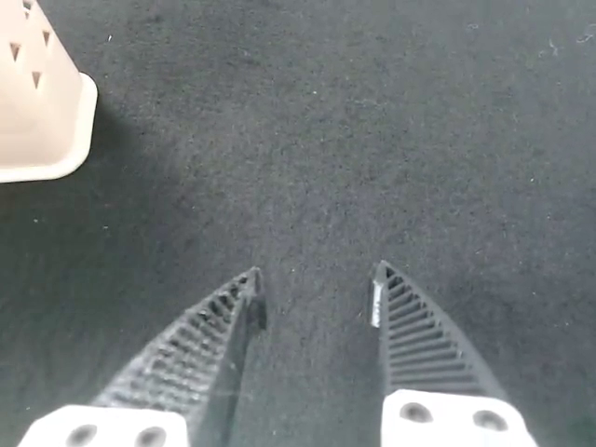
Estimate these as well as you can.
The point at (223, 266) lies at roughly 0.212m from the camera.
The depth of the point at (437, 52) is 0.267m.
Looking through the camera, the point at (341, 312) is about 0.204m away.
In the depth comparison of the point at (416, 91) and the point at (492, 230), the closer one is the point at (492, 230).
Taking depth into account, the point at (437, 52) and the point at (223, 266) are 0.188m apart.
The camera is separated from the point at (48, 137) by 0.219m.
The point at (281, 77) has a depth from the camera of 0.265m.
